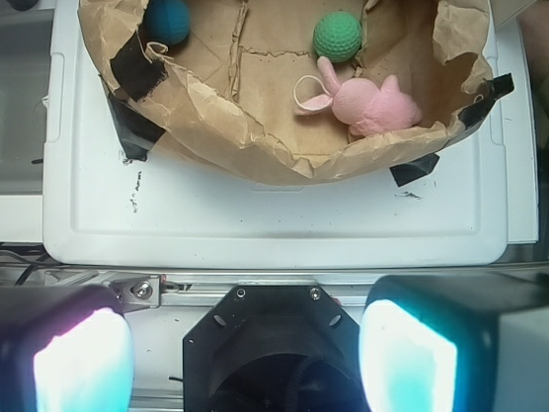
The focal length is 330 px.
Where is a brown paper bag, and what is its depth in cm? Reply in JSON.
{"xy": [230, 118], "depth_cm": 17.0}
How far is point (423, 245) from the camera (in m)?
0.28
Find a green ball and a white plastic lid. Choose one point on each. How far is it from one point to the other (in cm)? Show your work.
Green ball: pixel (339, 36), depth ~ 26.2 cm
White plastic lid: pixel (269, 215), depth ~ 28.6 cm
Gap in the image plane ~ 15.9 cm
Depth gap = 28.6 - 26.2 = 2.4 cm
Straight-line distance = sqrt(gap in the image plane**2 + depth gap**2) = sqrt(15.9**2 + 2.4**2) = 16.1 cm
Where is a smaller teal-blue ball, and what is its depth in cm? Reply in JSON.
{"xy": [168, 17], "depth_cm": 26.3}
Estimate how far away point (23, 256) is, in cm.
30.8
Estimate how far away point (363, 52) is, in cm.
27.7
